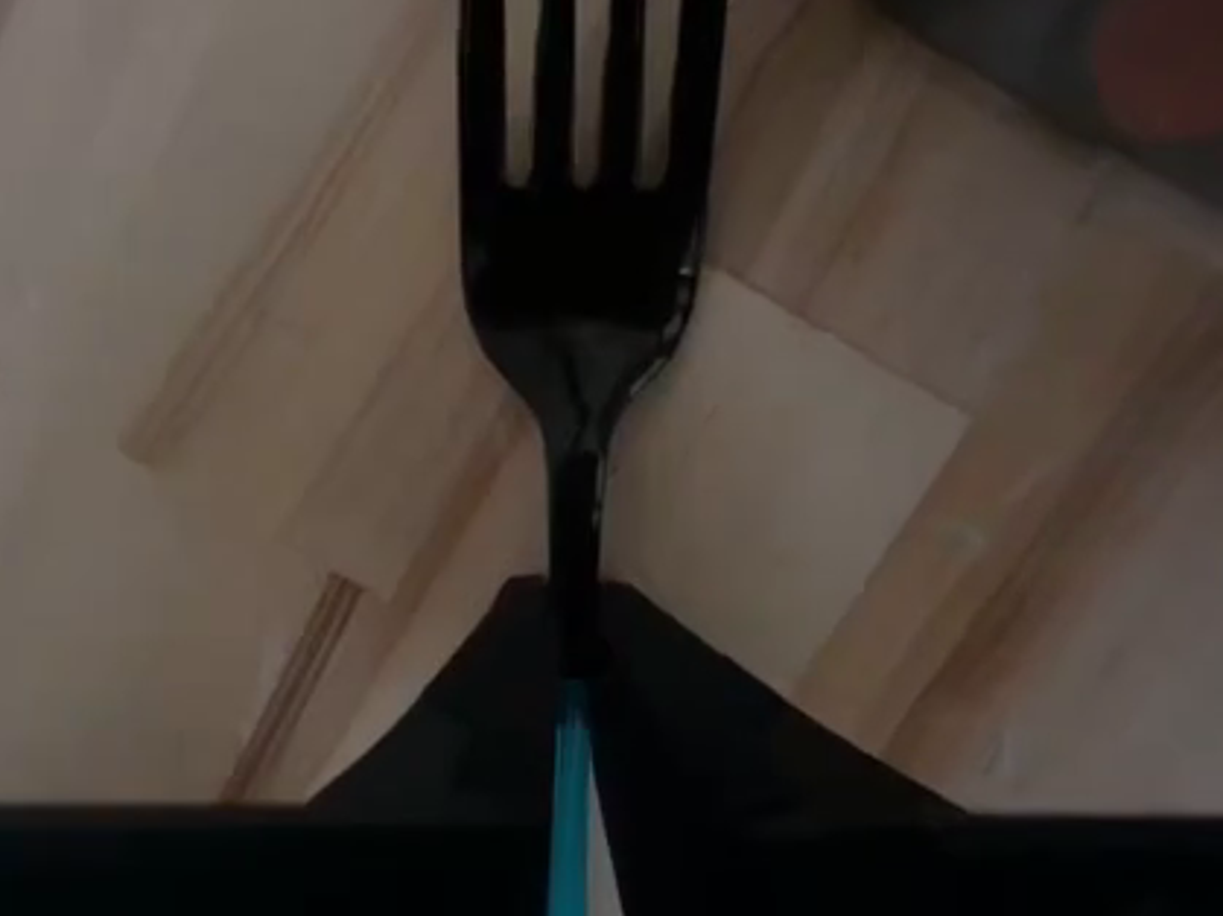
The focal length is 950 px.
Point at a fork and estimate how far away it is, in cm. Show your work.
Location: (585, 252)
Opposite edges: (464, 298), (688, 309)
Size in pixels = sqrt((688 - 464)**2 + (309 - 298)**2) = 224 px
Actual size ~ 2.2 cm
Depth = focal length * actual size / size in pixels = 950 * 2.2 / 224 = 9.3 cm
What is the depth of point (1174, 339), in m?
0.095
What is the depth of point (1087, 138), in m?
0.092
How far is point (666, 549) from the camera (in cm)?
10.2
